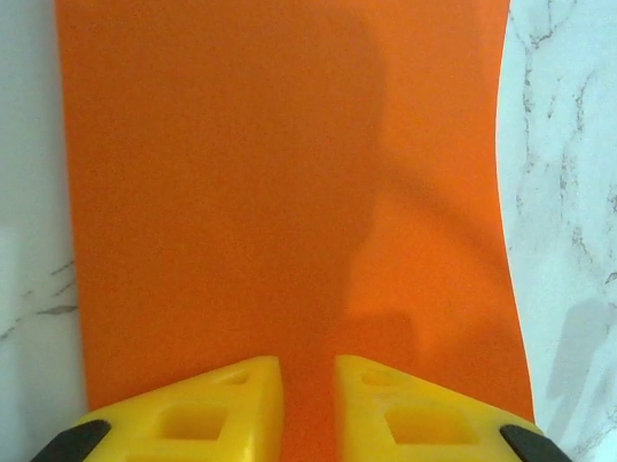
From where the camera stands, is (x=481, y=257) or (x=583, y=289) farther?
(x=583, y=289)

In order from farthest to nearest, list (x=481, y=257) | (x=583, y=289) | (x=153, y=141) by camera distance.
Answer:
(x=583, y=289)
(x=481, y=257)
(x=153, y=141)

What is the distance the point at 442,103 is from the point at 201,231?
63 mm

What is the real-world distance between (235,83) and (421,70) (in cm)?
4.4

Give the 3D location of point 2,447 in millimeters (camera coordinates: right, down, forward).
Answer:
(-44, 31, 62)

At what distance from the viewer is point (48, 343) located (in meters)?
0.063

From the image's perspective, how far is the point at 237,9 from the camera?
6.7 centimetres

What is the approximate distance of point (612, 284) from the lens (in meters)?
0.212

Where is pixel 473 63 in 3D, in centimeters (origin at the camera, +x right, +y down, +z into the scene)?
(3.8, -3.9, 10.5)

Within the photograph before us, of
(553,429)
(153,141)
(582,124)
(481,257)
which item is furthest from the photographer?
(553,429)

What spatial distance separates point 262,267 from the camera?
0.081m

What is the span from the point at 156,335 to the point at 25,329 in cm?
1.9

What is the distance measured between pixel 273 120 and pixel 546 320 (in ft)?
0.485

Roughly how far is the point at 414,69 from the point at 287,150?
1.40 inches

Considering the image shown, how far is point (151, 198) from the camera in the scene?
6.6 centimetres

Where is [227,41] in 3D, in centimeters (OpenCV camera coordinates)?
(-1.2, -2.8, 6.7)

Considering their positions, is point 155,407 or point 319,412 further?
point 319,412

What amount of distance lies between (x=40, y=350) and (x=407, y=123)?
0.079 m

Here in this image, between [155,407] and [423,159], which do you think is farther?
[423,159]

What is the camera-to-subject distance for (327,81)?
0.080 metres

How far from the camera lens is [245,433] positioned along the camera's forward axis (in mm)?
61

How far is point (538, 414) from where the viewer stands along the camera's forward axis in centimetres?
19.6

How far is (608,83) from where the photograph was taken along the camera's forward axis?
0.502 feet
